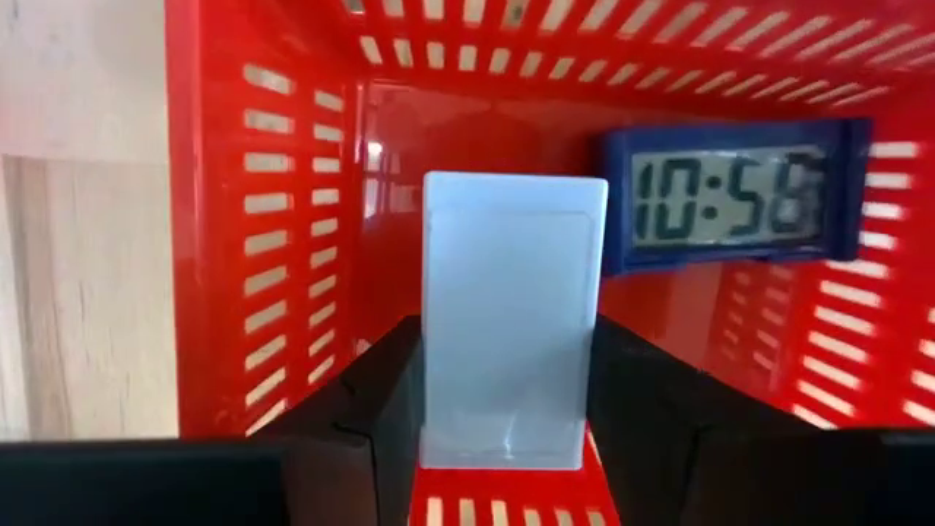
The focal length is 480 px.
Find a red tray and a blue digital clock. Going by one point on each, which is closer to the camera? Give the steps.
Red tray: at (249, 219), depth ≈ 8.0 cm
Blue digital clock: at (732, 197), depth ≈ 11.6 cm
Depths: 8.0 < 11.6
Answer: red tray
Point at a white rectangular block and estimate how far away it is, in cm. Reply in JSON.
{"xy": [510, 307], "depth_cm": 10.0}
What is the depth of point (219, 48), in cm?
6.7
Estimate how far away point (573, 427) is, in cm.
10.2
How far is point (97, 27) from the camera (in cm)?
11.8
